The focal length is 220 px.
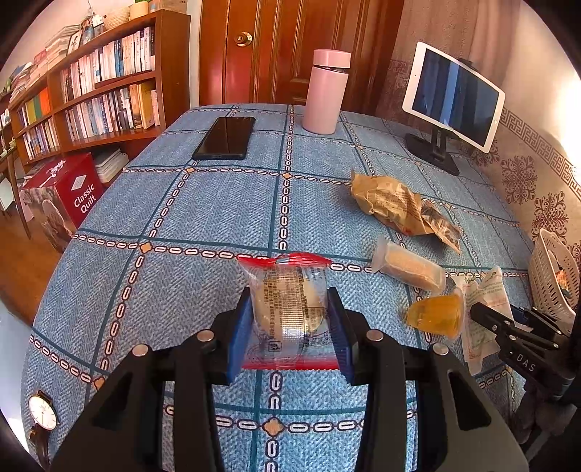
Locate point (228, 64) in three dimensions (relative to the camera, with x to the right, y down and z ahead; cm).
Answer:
(-25.9, -74.9, 71.9)

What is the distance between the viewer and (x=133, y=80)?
529mm

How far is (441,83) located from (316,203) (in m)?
0.381

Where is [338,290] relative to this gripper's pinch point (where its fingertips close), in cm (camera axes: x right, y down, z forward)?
(4.1, 0.7, 4.1)

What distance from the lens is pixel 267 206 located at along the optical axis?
22.7 cm

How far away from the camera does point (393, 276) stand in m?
0.177

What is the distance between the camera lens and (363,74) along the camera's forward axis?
2.377ft

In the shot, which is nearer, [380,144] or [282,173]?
[282,173]

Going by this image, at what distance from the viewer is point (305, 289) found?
0.112 meters

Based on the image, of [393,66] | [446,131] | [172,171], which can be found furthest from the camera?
[393,66]

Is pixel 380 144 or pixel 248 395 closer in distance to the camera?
pixel 248 395

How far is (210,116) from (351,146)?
0.291 metres

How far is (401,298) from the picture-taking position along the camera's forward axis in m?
0.171

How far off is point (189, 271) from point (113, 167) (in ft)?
3.866

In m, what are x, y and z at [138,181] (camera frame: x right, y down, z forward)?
(-0.192, -0.073, 0.234)

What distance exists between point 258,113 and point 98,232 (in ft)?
1.264

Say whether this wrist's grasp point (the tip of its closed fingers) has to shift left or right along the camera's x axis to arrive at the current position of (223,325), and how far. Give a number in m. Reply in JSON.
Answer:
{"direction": "left", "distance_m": 0.026}

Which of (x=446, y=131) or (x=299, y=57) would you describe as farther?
(x=299, y=57)

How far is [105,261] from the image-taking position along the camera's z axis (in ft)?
0.510

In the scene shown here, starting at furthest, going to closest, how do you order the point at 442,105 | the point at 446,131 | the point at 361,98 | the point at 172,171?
the point at 361,98 → the point at 446,131 → the point at 442,105 → the point at 172,171

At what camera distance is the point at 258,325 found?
0.107 metres

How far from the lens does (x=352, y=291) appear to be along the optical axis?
0.567 feet

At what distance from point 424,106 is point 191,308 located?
493 millimetres

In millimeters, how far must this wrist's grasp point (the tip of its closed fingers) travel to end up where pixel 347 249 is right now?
93

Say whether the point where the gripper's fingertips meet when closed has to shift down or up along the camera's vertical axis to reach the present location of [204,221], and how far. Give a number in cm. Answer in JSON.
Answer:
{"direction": "up", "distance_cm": 5.1}

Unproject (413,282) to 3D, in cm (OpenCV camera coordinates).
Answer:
(11.0, 3.9, 17.1)

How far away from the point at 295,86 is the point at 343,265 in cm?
91.3
